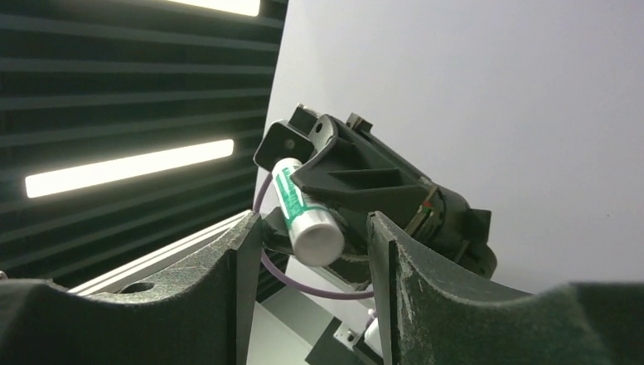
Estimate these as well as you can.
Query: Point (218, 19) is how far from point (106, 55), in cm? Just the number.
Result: 71.9
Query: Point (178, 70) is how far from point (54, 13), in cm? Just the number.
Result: 69.8
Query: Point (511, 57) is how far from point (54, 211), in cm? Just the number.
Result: 257.2
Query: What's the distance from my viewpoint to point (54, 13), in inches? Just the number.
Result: 71.3
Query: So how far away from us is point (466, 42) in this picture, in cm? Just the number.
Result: 58.6
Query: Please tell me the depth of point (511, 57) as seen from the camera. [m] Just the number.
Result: 0.555
